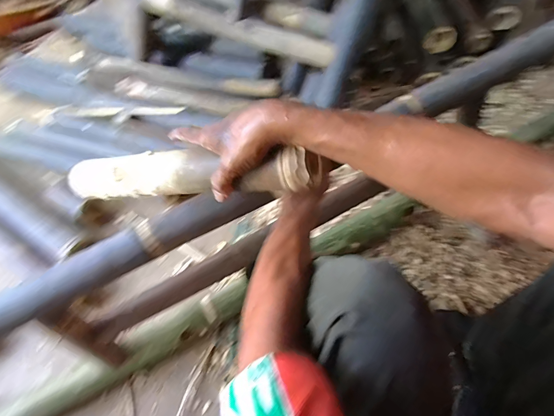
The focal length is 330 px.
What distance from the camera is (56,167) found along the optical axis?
0.92 m

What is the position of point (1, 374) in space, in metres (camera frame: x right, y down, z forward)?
(-0.588, 0.355, 0.697)

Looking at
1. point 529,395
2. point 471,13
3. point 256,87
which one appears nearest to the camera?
point 529,395

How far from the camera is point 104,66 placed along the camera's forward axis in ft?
3.27

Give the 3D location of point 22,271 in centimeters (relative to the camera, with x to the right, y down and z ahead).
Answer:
(-58.2, 14.4, 74.5)

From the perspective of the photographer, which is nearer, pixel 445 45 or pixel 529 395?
pixel 529 395

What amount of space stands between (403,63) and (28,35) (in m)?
1.74

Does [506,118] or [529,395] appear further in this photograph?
[506,118]

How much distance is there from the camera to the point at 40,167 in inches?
36.02

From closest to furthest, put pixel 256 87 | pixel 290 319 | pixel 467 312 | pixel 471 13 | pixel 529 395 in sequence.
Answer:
pixel 290 319
pixel 529 395
pixel 467 312
pixel 256 87
pixel 471 13

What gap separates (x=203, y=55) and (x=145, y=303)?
87.8cm

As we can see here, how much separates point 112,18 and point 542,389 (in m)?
1.71

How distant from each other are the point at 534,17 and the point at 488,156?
4.342 ft

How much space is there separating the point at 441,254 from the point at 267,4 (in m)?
0.80

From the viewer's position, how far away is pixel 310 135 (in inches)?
12.42

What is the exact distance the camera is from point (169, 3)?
2.986 feet

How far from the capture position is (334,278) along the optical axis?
291 mm

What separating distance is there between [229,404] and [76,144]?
3.121 ft

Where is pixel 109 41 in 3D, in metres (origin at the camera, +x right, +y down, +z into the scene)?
(-0.559, -0.556, 1.090)

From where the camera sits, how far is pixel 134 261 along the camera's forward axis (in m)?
0.49

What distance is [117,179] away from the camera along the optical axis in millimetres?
485

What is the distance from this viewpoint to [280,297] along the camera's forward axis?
1.059 feet

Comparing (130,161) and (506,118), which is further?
(506,118)
